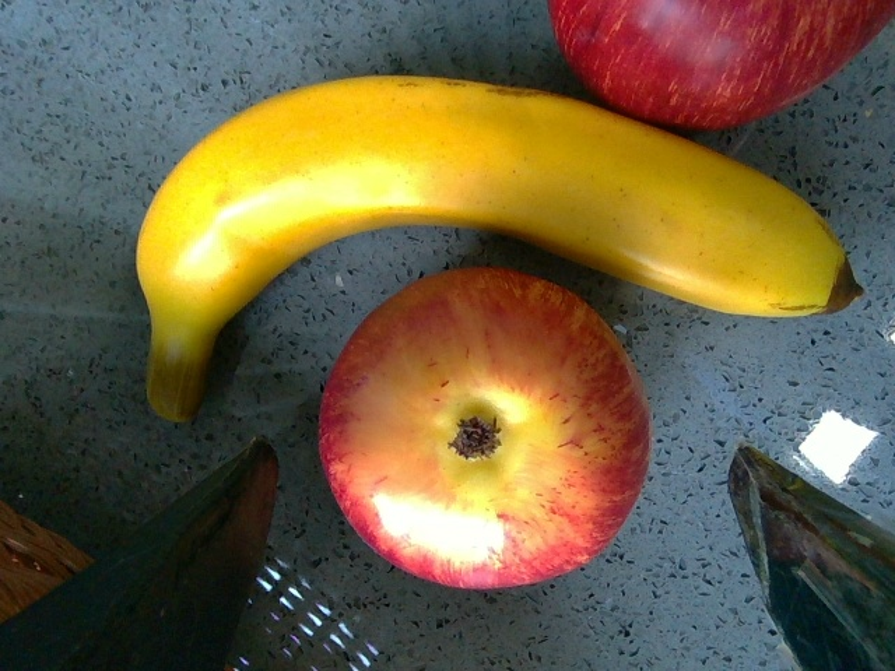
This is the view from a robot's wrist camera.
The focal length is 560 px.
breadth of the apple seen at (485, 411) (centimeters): 6.6
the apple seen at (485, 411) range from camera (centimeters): 10.0
